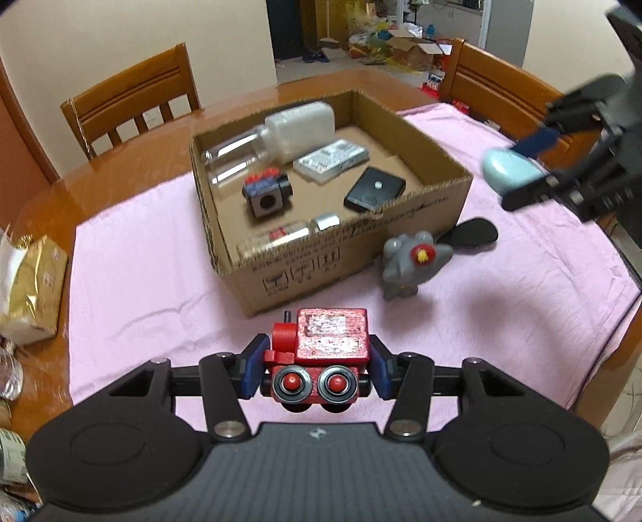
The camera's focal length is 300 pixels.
(1) Estimate how far from the lens point [254, 31] is. Answer in cm. No need to be exact. Reply in plain English.
Solution: The distance from the camera to point [254, 31] is 149 centimeters.
(2) Where in the image do you see a cardboard box, and how far from the camera (in cm)?
Solution: [438, 200], 26 centimeters
(3) Find a red toy train. Give the pixel, then the depth in cm.
Solution: [321, 353], 13 centimeters
(4) Between the pink cloth at [140, 260] and point [457, 188], what's the distance, in cm? No need to be exact. Reply in plain English.
Solution: Straight-line distance, the pink cloth at [140, 260] to point [457, 188]: 36 centimeters.
(5) camera to point [386, 122] distance pls
Answer in cm. No need to be exact. Reply in plain English.
Solution: Along the camera's viewing axis, point [386, 122] is 36 centimeters out.
(6) At which pixel can you see a grey figurine, and how far away, in cm?
Solution: [410, 264], 22 centimeters
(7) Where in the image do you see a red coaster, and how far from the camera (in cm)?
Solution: I don't see any red coaster in this image.
